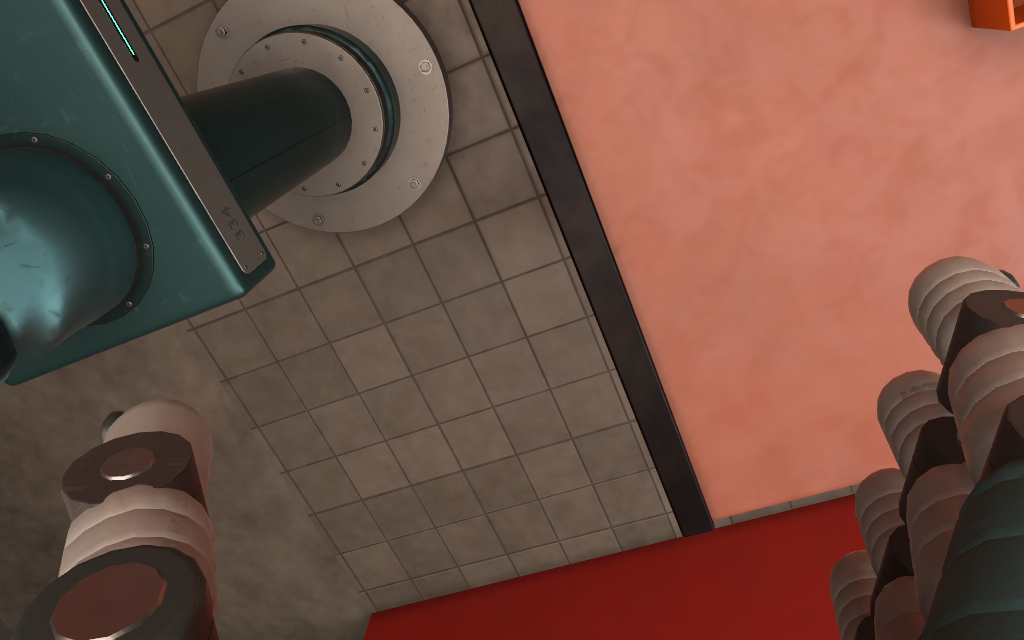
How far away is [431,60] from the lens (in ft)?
4.075

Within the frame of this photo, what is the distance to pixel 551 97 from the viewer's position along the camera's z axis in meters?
0.473

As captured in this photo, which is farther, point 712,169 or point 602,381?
point 602,381

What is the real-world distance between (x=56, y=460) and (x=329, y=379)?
799 mm

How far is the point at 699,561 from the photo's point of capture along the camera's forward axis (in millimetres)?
1618

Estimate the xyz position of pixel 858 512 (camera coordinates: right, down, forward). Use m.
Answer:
(0.070, 0.039, 0.140)

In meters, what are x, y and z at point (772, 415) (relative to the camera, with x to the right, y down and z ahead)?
(0.215, 0.079, 0.573)

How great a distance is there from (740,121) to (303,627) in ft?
6.385

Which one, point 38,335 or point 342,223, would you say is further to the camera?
point 342,223

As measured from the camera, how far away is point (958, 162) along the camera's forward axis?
0.476 m

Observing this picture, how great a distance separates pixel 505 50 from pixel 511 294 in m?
1.015

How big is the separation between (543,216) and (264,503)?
1048 mm

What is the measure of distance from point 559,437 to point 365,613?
80.6 centimetres

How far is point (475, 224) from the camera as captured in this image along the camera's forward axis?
141.0 centimetres

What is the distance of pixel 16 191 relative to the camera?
0.507 m

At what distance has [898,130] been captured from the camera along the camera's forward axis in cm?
47.1

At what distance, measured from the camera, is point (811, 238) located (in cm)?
50.7

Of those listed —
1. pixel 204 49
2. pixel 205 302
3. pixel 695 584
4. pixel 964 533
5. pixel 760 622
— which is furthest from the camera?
pixel 695 584

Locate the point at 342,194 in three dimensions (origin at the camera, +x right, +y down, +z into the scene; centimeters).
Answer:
(-33.3, -24.6, 136.3)

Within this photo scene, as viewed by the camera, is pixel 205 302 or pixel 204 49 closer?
pixel 205 302

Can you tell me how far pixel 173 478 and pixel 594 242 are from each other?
0.423 metres

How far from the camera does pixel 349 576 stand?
1.860 metres

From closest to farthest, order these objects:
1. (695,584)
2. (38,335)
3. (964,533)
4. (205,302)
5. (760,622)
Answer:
(964,533), (38,335), (205,302), (760,622), (695,584)
